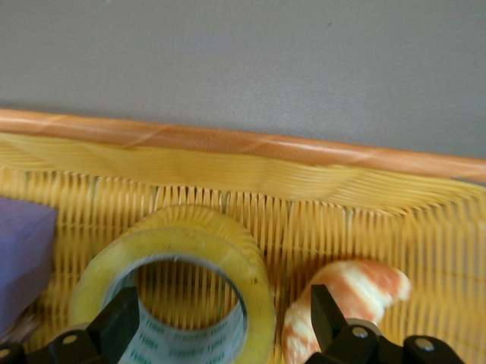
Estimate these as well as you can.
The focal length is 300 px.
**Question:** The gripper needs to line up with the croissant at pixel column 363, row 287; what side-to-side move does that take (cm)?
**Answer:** 8.1 centimeters to the right.

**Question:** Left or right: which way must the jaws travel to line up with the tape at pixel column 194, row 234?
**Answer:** Left.

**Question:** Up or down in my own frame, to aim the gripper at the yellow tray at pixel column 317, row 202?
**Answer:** Up.

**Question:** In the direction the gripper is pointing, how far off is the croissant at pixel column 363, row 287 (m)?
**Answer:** 0.007 meters.

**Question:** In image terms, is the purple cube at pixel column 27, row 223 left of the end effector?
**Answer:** Yes.

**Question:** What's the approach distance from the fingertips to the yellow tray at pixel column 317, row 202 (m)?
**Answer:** 0.039 meters.

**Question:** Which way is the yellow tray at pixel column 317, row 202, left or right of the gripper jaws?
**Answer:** Right.

